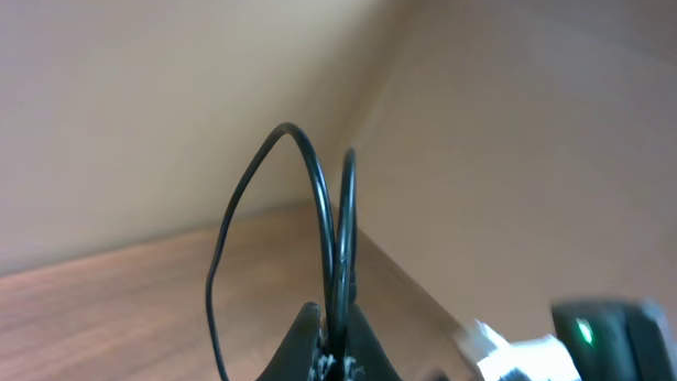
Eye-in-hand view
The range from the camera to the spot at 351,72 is 0.819 m.
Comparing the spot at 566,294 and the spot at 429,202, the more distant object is the spot at 429,202.
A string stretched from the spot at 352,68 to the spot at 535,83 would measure 0.380 m.
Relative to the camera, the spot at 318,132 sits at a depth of 0.873 m.
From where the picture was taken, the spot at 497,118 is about 0.768 m away.
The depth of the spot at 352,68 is 0.817 m.
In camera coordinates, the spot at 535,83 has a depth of 0.712 m.
